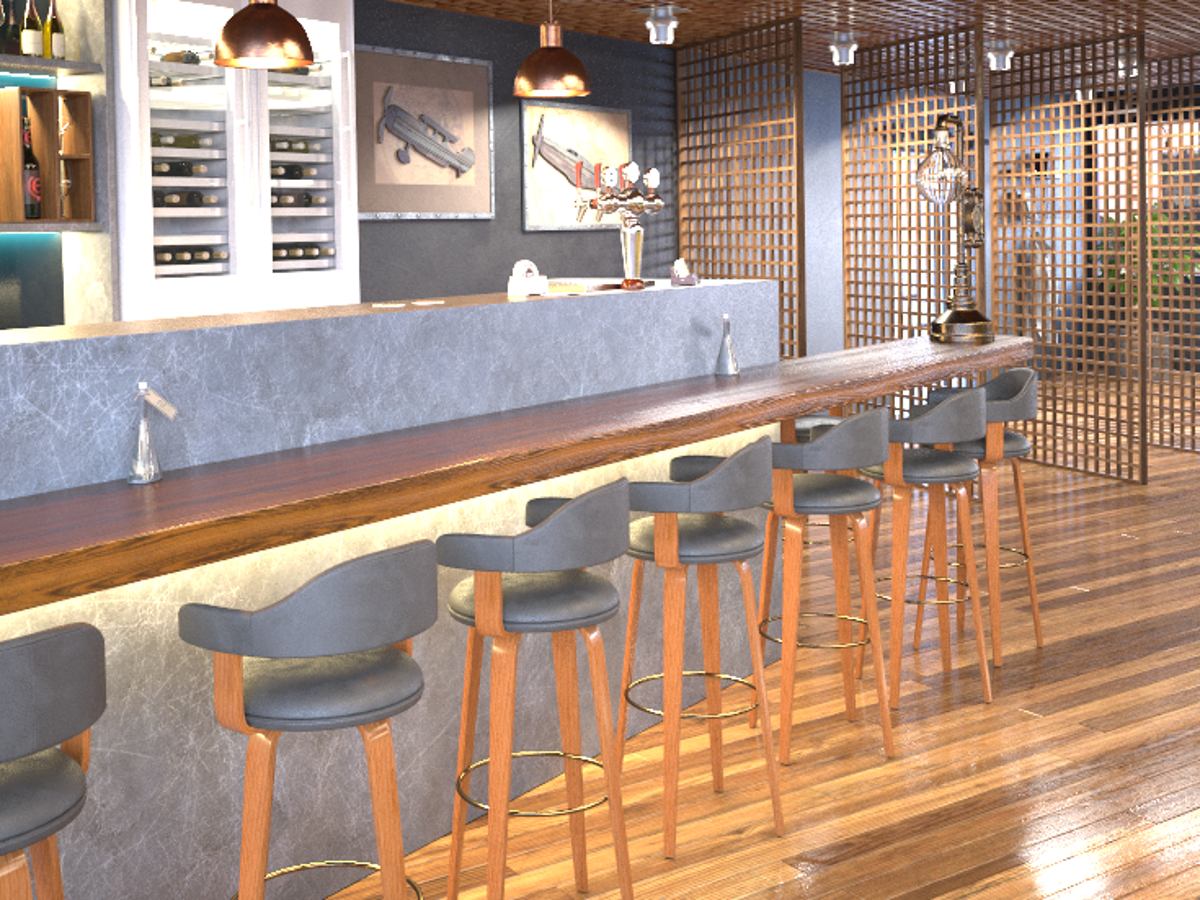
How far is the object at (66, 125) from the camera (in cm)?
525.8
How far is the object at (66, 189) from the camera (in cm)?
526.5
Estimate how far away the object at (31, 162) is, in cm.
514.7
